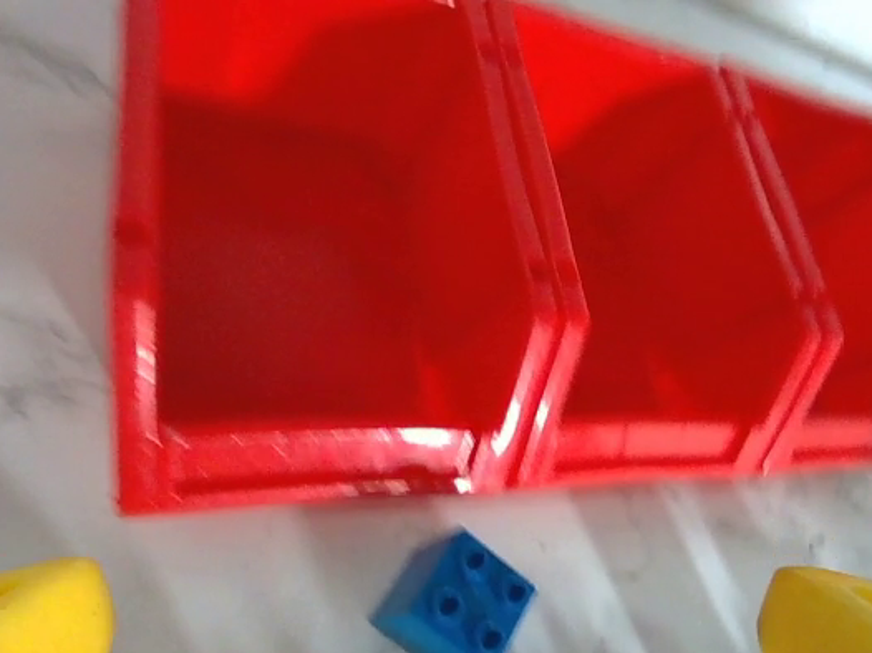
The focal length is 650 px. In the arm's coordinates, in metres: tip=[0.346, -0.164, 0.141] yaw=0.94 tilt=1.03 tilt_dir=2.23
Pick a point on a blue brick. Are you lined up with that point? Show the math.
Blue brick: at (455, 602)
Spot straight below the gripper: (261, 650)
Error right in the picture ≈ 0.045 m
Error up in the picture ≈ 0.013 m
Picture right, in the arm's axes = (cos(yaw), sin(yaw)) = (cos(0.94), sin(0.94)) = (0.590, 0.808)
Picture up, in the arm's axes = (-sin(yaw), cos(yaw)) = (-0.808, 0.590)
Move = error right × picture right + error up × picture up = 0.045 × (0.590, 0.808) + 0.013 × (-0.808, 0.590) = (0.016, 0.044) m
Target = tip + move = (0.346, -0.164) + (0.016, 0.044) = (0.362, -0.120) m
Distance to move = √(0.016² + 0.044²) = 0.047 m
Lined up (within 0.02 m)? 0.047 ≥ 0.02, so no
